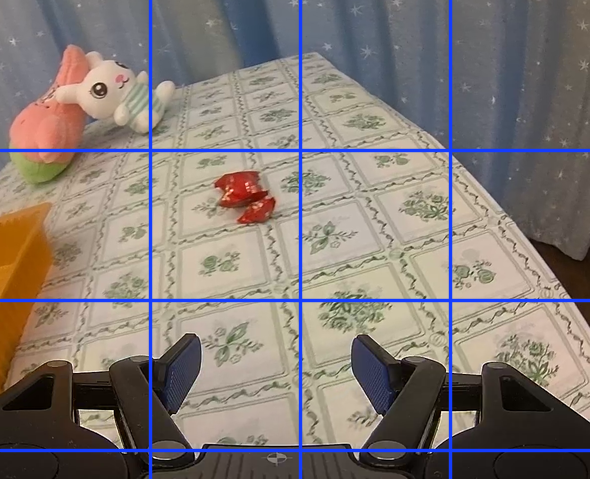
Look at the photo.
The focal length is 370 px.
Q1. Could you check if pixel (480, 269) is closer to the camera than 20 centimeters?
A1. no

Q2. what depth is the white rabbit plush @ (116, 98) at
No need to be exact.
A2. about 54 centimeters

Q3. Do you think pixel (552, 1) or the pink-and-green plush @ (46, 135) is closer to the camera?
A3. the pink-and-green plush @ (46, 135)

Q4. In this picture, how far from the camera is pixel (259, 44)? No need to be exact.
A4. about 77 centimeters

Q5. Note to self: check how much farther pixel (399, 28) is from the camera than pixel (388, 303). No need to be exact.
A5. about 45 centimeters

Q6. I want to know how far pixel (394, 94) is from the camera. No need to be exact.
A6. about 86 centimeters

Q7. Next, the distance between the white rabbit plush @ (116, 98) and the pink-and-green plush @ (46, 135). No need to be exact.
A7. about 13 centimeters

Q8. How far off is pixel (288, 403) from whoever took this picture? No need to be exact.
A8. about 24 centimeters

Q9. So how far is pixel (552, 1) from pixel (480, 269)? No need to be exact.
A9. about 88 centimeters

